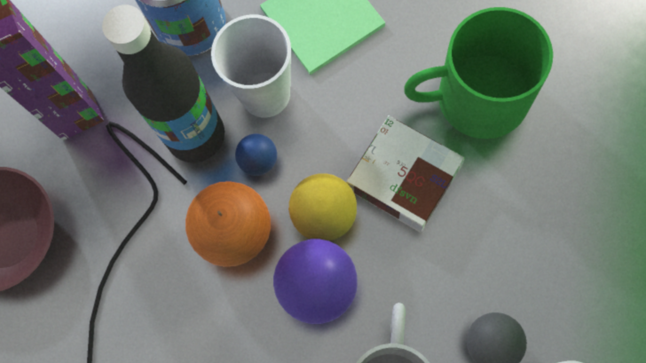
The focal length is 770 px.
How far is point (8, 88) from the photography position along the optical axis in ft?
2.10

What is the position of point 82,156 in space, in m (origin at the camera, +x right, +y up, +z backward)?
(-0.238, 0.025, -0.758)

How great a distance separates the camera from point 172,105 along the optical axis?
61.5 cm

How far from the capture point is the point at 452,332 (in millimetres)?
692

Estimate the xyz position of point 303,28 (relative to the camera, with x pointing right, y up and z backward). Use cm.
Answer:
(-2.0, 15.3, -77.3)

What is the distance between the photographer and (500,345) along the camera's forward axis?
0.64 metres

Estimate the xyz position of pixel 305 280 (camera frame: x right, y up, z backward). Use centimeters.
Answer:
(-1.4, -8.2, -63.8)

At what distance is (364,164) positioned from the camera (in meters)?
0.71

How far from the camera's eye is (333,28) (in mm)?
771

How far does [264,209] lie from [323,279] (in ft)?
0.29

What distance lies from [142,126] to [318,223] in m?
0.22

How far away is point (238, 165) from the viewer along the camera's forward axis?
0.72 meters

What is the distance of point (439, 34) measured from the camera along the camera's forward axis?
2.531 ft

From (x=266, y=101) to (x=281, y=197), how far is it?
0.09 m

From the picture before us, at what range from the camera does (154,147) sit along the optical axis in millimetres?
756

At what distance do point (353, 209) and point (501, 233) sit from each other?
142 millimetres
